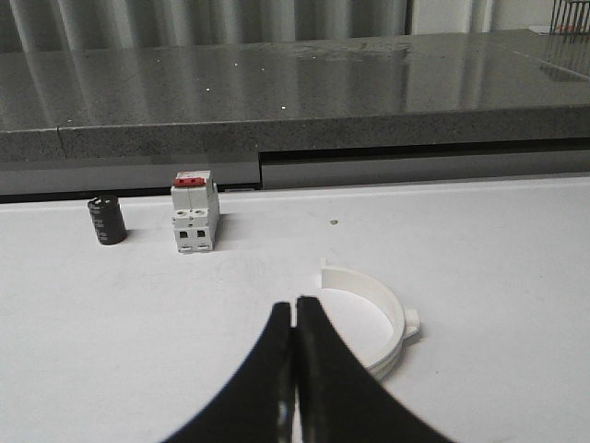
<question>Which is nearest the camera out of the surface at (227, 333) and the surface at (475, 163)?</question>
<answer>the surface at (227, 333)</answer>
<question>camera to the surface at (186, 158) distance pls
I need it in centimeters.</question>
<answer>56cm</answer>
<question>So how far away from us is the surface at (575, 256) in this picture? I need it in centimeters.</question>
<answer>44cm</answer>
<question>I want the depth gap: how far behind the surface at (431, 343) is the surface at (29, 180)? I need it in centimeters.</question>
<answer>23cm</answer>
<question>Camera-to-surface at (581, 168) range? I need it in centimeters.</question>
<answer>59cm</answer>
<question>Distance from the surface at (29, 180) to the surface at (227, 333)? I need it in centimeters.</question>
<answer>38cm</answer>
